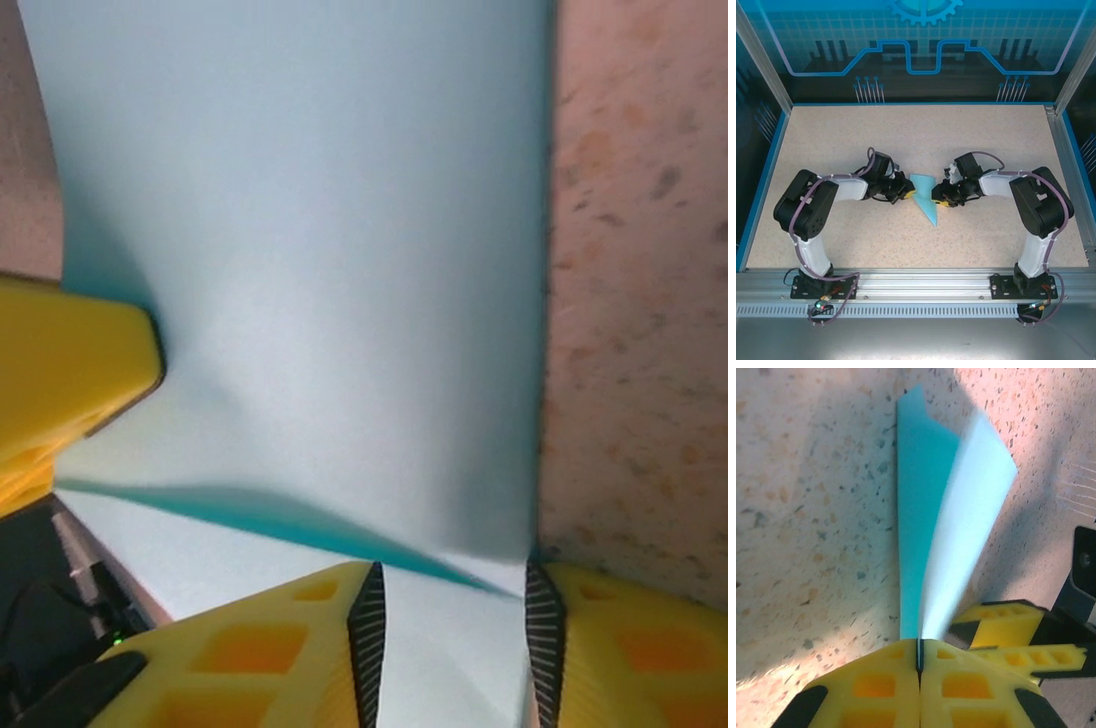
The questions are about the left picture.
For a straight-on approach to the pale paper near (310, 228), what lateral and vertical repositioning does the gripper need first? [millimeters] Left 25 mm, up 49 mm
From the fingertips, how far forward (along the gripper axis) is the pale paper near (310, 228)? [millimeters] 33 mm
